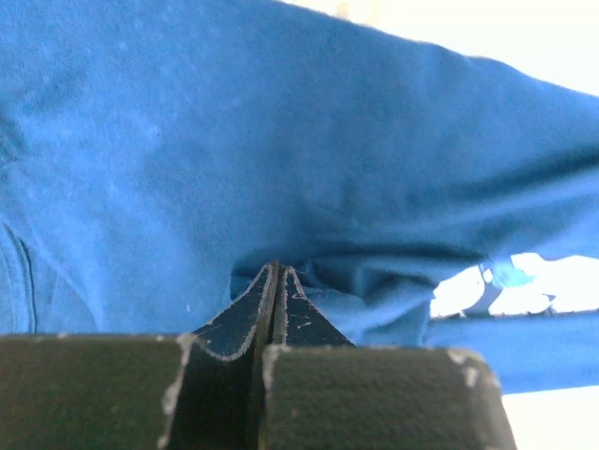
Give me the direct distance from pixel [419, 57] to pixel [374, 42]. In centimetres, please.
about 1.7 cm
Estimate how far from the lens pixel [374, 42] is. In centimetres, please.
about 12.6 cm
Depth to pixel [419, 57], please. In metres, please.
about 0.130 m
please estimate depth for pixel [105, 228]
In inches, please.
about 5.8 in
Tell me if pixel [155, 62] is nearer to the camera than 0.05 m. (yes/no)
no
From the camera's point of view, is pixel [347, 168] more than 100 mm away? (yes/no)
yes
